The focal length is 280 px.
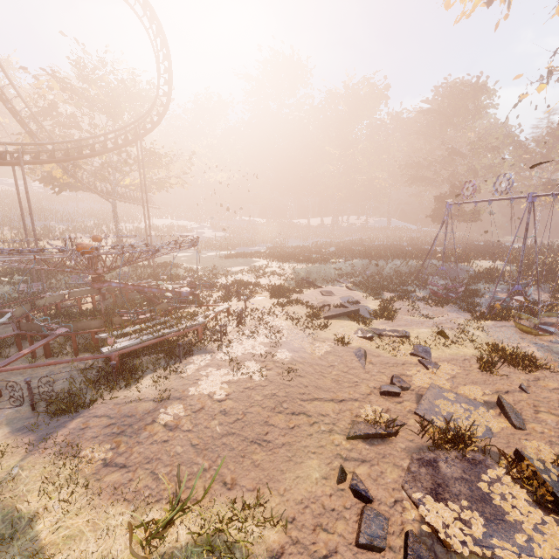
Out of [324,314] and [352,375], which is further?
[324,314]

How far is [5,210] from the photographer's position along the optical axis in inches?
1741

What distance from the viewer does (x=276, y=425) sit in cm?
702

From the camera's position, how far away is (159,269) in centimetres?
2509

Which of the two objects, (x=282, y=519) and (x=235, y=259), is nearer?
(x=282, y=519)

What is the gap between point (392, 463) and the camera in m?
5.96

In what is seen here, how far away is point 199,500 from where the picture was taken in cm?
489

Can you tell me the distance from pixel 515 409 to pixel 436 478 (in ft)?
12.7

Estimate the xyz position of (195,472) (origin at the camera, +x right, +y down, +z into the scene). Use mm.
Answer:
(-1720, 3930, 5703)

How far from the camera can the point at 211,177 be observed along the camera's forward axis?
226 ft

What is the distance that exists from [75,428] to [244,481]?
4.29 metres

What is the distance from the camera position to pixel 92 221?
49281 millimetres

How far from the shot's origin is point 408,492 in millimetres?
5281

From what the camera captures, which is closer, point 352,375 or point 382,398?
point 382,398

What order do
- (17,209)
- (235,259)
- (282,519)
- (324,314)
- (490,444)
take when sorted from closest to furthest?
1. (282,519)
2. (490,444)
3. (324,314)
4. (235,259)
5. (17,209)

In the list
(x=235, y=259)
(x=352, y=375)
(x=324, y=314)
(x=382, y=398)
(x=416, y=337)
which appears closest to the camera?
(x=382, y=398)

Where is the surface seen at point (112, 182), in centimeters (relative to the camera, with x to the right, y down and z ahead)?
(-1973, -1138, 3297)

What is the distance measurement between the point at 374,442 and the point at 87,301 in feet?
64.8

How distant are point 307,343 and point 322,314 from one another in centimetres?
436

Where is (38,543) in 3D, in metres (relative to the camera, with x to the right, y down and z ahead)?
(-3.68, 4.04, 4.27)

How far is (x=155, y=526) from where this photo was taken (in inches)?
172

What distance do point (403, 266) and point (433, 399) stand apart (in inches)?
844

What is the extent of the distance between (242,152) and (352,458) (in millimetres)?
69070
